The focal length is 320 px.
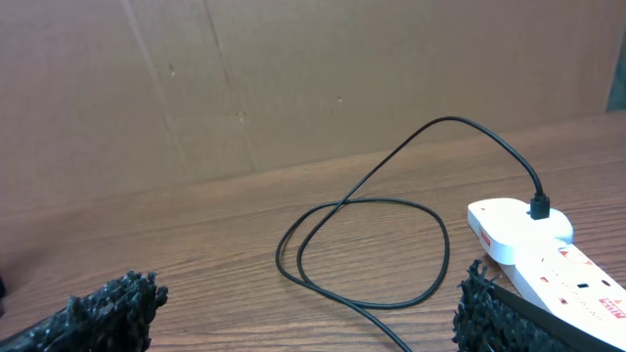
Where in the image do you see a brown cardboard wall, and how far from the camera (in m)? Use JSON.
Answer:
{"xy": [293, 77], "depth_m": 0.575}

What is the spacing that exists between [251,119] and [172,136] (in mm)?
168

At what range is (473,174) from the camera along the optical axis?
0.48 meters

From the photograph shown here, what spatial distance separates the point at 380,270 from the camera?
345 mm

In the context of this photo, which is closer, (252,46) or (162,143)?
(252,46)

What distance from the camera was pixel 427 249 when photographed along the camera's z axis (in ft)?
1.17

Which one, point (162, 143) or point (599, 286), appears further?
point (162, 143)

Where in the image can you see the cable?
(390,200)

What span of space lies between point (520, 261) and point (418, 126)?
0.37 metres

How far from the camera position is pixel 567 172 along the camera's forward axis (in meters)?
0.43

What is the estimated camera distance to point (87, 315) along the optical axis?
67 millimetres

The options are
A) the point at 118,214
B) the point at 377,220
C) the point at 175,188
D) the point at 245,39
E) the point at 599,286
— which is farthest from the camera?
the point at 175,188

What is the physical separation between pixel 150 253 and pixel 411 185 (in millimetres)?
405

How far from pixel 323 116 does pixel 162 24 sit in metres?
0.32

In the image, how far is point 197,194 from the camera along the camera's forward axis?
62.1cm

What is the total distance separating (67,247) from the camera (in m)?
0.54

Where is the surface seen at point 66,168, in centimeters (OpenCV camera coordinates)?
(-52.7, -1.3, 67.8)

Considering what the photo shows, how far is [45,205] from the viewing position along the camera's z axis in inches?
28.42

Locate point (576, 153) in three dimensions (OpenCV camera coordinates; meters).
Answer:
(0.400, -0.032, 0.472)
